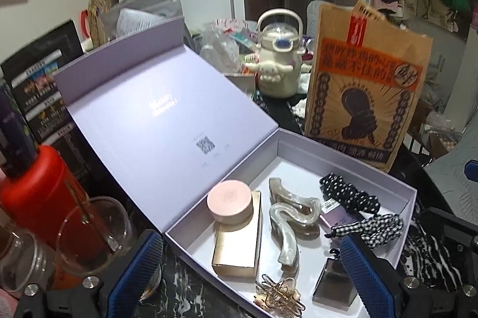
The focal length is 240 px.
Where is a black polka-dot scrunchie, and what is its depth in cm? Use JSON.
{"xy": [349, 196], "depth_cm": 27.1}
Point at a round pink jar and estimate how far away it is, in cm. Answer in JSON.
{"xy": [230, 203], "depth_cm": 25.0}
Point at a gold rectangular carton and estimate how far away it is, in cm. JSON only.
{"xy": [236, 248], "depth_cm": 23.6}
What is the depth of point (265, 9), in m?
3.162
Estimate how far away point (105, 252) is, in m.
0.238
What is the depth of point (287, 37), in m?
0.419
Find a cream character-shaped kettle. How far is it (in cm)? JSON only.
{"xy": [279, 56], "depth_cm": 43.5}
